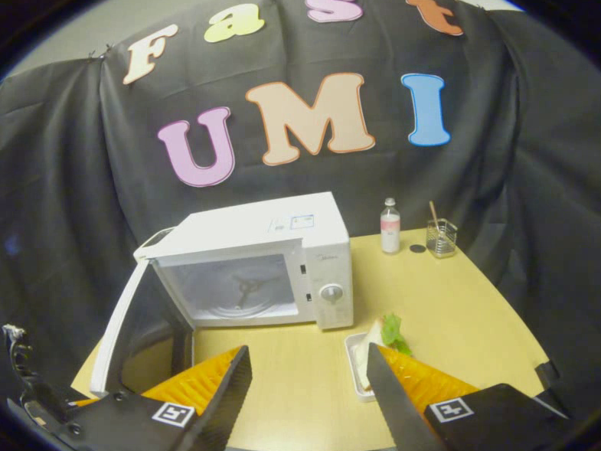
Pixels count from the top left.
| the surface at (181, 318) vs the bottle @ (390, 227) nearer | surface at (181, 318) |
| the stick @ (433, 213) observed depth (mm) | 724 |
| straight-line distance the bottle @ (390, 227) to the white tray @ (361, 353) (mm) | 454 |
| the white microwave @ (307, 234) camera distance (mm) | 434 |
